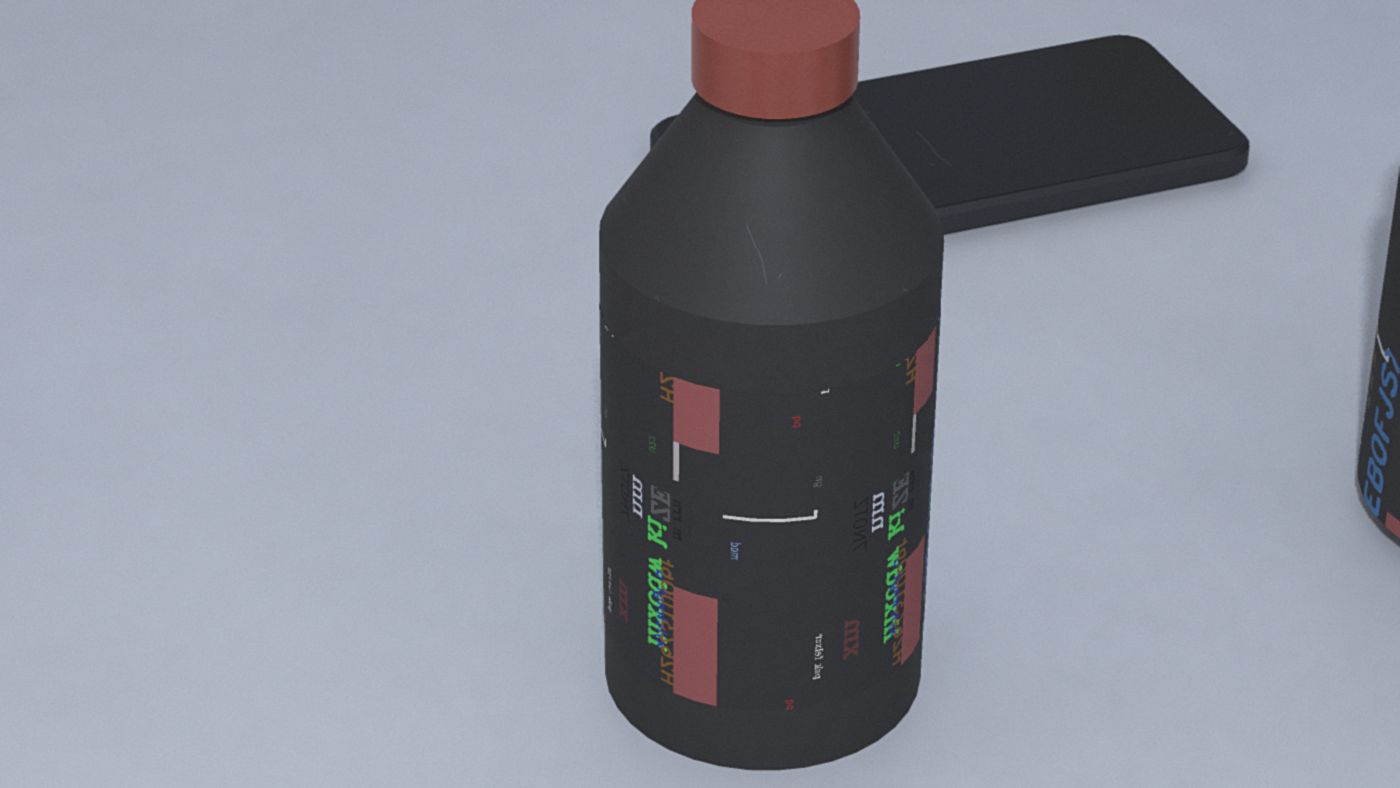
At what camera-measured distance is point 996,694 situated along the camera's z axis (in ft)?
2.185

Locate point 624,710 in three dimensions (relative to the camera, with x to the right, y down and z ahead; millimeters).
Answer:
(-15, 63, 659)

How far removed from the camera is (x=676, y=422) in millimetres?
606

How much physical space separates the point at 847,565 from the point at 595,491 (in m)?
0.112

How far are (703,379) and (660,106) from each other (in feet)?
0.905

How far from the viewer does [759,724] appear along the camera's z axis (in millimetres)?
640

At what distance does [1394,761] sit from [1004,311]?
0.174 m

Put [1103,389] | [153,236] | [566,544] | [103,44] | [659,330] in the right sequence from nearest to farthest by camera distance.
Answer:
1. [659,330]
2. [566,544]
3. [1103,389]
4. [153,236]
5. [103,44]

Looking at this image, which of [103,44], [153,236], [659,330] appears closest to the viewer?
[659,330]

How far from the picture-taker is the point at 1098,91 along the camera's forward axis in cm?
85.5

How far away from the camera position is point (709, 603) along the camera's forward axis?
2.053ft

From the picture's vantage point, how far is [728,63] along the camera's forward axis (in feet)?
1.906

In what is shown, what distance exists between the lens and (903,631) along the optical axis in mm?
645

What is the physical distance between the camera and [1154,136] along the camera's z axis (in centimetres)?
83.6

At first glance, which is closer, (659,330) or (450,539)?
(659,330)

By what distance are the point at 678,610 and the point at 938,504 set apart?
10.6 cm

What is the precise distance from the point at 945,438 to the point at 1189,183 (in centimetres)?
12.8

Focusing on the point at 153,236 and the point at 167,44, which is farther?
the point at 167,44

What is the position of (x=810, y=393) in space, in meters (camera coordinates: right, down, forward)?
(0.020, 0.000, 0.597)

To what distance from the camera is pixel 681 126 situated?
0.600 m

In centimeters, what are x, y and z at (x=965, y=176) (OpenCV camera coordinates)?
(6.5, -5.4, 81.9)

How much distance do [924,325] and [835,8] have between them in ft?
0.200

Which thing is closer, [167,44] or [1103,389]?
[1103,389]
